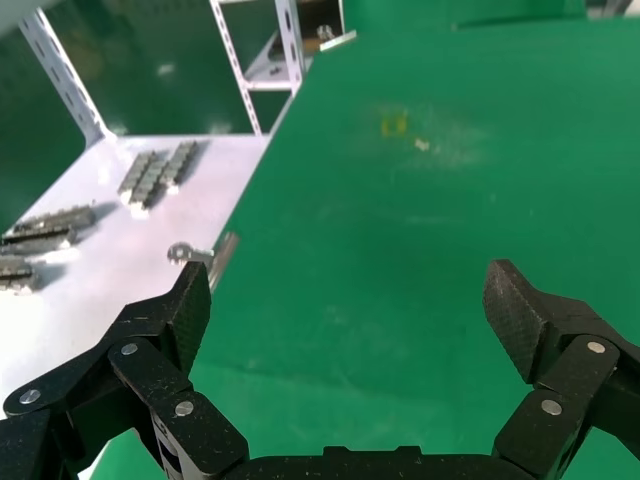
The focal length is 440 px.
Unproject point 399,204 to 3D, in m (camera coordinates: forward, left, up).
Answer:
(0.468, -0.085, 0.038)

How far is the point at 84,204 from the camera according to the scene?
759 millimetres

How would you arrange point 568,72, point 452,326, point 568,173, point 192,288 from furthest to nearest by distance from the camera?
point 568,72 → point 568,173 → point 452,326 → point 192,288

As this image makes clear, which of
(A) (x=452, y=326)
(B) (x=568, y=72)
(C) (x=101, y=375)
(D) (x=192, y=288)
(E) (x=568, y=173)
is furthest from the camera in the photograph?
(B) (x=568, y=72)

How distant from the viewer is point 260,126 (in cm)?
207.1

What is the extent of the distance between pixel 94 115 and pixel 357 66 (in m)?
0.569

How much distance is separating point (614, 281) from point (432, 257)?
0.151m

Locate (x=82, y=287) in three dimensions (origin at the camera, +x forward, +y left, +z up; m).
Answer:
(0.616, 0.340, -0.068)

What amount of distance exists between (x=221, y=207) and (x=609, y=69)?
0.589 metres

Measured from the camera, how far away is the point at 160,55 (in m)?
2.863

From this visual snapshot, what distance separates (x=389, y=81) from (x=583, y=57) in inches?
10.78

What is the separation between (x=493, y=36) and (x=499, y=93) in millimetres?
175

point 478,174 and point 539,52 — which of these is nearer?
point 478,174

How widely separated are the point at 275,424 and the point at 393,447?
0.283 feet

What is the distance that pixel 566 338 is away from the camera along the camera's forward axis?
112mm

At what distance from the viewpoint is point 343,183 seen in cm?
50.5

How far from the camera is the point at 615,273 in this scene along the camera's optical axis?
374mm

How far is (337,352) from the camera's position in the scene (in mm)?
352

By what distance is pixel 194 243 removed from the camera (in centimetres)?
64.9

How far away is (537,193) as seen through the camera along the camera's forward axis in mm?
453

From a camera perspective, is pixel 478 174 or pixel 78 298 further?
pixel 78 298

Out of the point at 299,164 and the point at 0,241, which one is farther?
the point at 0,241

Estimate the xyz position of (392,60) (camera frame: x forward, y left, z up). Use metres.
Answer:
(0.696, -0.115, 0.286)
